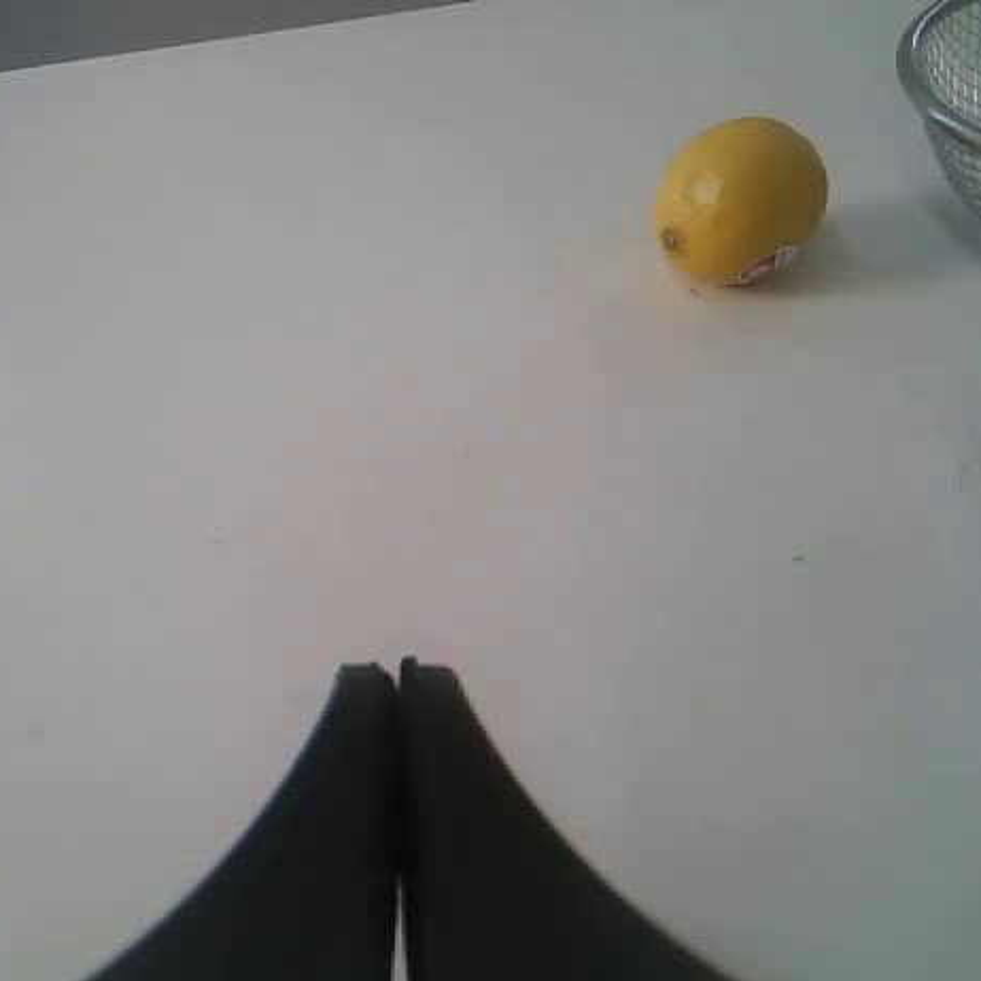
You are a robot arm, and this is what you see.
### In the gripper's frame, what is the left/right and up/down move toward the lemon at x=744, y=202? Measure in millimeters. No need to be exact.
right by 123, up by 29

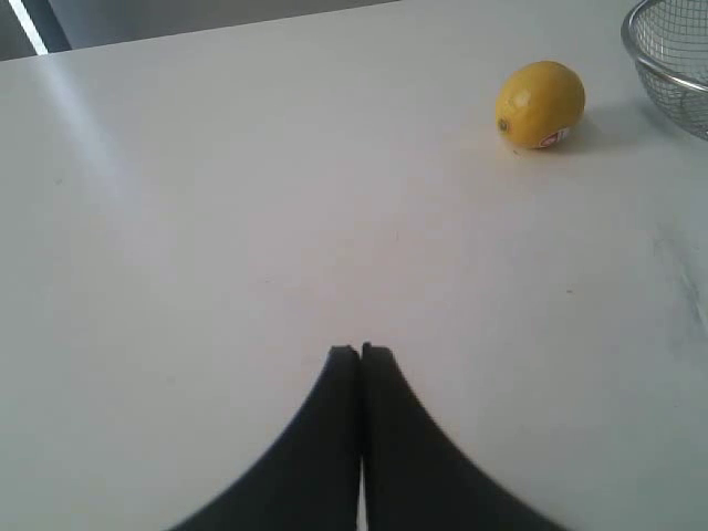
### In the gripper's frame, what is the left/right and up/down move toward the small pale sticker at x=556, y=138? Measure in millimeters. No need to be exact.
right by 141, up by 4

